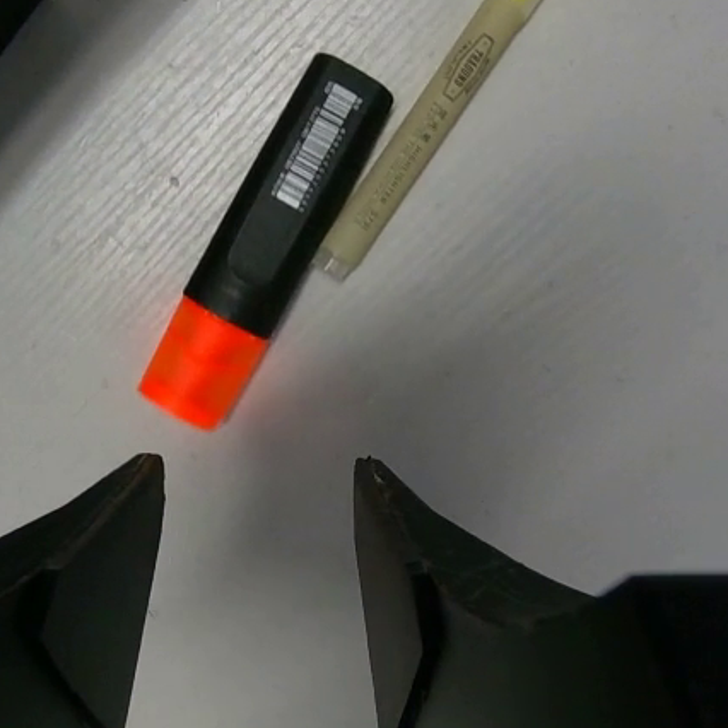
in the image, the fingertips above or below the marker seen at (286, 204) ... below
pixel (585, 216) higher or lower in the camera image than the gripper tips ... higher
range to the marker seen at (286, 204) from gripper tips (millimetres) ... 74
